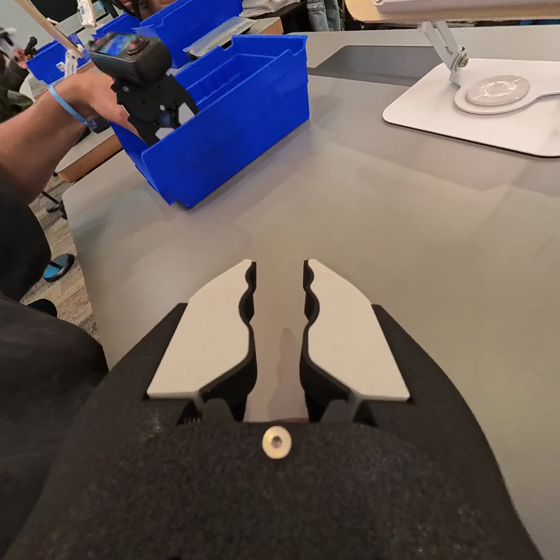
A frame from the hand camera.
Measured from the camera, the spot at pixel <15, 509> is 16.0 cm away.
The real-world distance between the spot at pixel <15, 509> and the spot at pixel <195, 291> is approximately 20.6 cm.
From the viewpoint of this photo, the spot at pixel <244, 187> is 36.6 cm away.
